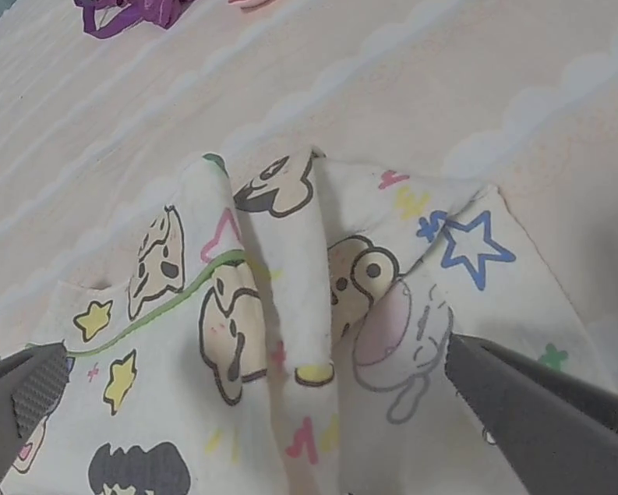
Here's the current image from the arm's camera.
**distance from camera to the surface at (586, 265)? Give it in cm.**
11.5

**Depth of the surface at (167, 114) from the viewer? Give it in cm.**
23.1

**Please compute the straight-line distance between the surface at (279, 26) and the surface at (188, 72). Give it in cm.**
6.9

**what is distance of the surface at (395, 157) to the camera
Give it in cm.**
15.7

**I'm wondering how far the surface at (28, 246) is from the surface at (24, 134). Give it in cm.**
16.4

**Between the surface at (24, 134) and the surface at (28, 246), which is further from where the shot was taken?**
surface at (24, 134)

